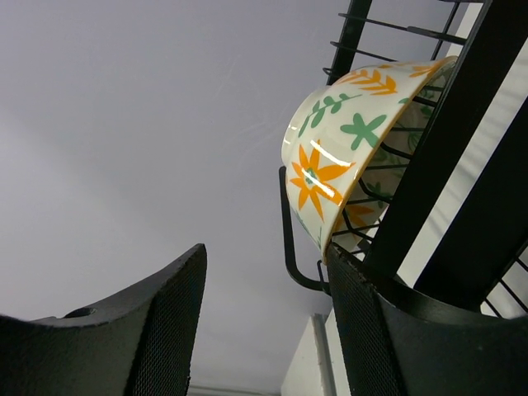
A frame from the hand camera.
(1) Is the rack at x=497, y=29 left or right of the gripper, and by how much in millimeters? Answer in a sentence.
Solution: Compared with the fingertips, the rack sits off to the side by 77 mm to the right.
(2) gripper pushed 60 mm where it points... still short of the rack?
Solution: No
